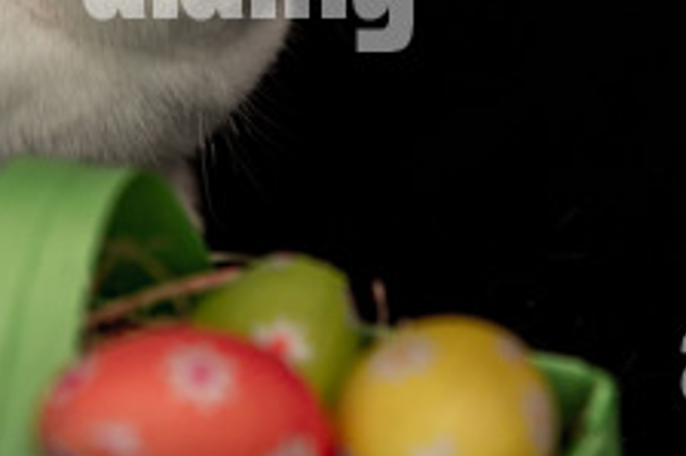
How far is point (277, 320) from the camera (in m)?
0.843
